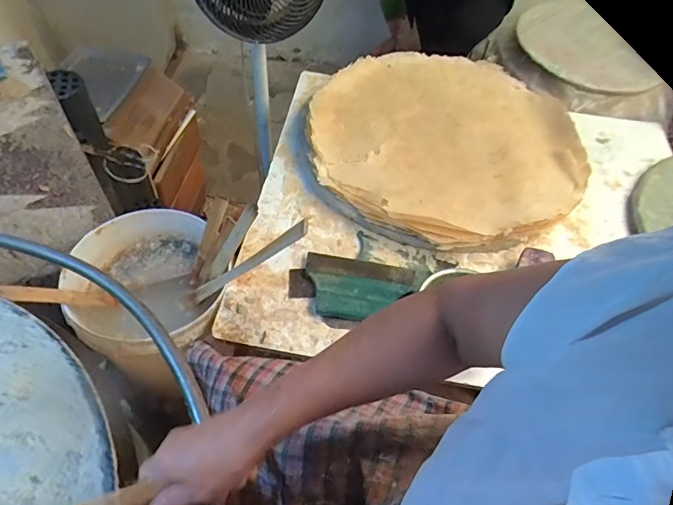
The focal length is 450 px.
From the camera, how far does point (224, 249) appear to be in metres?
0.807

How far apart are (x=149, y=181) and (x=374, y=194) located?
682 mm

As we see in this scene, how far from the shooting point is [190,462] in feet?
1.254

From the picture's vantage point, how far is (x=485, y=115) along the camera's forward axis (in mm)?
1096

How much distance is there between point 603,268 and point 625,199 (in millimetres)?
906

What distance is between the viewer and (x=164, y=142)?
53.55 inches

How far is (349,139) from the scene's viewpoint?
1.023m

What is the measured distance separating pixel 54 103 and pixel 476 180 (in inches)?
31.64

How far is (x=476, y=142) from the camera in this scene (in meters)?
1.019

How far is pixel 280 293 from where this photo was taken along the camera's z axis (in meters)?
0.793

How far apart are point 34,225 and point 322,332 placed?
0.617 m

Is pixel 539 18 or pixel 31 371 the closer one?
pixel 31 371

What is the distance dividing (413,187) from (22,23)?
1.272 m

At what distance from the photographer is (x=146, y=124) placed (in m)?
1.294

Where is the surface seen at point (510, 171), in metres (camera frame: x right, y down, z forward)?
(0.367, -0.171, 0.946)

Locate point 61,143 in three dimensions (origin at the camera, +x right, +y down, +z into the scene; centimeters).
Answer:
(-50.6, -20.0, 82.5)

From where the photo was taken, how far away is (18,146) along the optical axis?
0.790 meters

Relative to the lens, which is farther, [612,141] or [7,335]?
[612,141]

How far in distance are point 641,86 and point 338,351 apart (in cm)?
188.5

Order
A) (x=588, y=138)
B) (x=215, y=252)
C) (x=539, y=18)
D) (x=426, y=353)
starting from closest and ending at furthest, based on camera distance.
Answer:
1. (x=426, y=353)
2. (x=215, y=252)
3. (x=588, y=138)
4. (x=539, y=18)

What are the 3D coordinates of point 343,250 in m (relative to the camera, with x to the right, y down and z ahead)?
(0.014, -0.004, 0.858)

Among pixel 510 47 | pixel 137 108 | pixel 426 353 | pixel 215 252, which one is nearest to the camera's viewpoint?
pixel 426 353

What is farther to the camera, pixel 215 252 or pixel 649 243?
pixel 215 252
